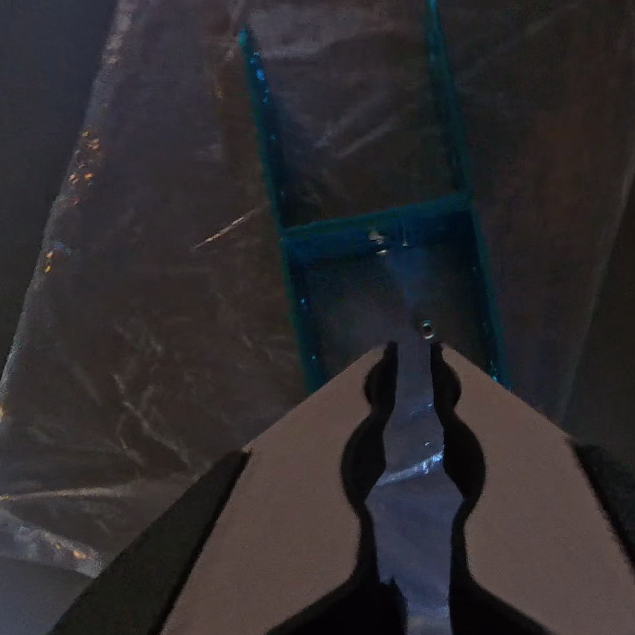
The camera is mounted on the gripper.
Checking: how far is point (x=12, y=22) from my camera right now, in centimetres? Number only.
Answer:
20.5
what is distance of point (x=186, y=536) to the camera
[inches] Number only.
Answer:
3.1
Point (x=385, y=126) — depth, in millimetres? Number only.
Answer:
178
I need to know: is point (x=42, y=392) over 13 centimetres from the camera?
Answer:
Yes.
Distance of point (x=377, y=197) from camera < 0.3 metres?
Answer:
Yes.
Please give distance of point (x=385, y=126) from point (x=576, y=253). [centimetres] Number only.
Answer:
7.5
